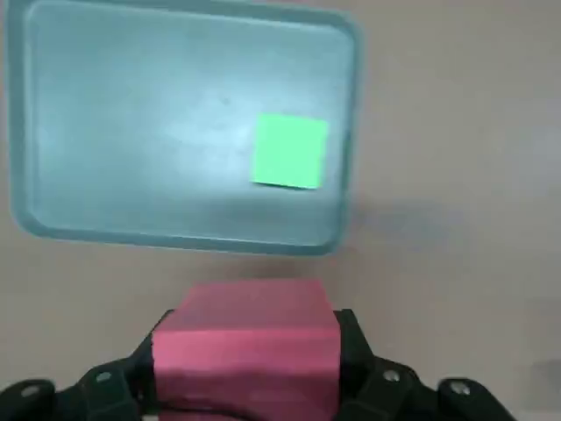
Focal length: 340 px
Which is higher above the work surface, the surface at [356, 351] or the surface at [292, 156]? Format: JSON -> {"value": "surface at [356, 351]"}
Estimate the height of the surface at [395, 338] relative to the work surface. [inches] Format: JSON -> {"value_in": 0}
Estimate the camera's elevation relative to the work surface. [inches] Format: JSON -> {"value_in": 14}
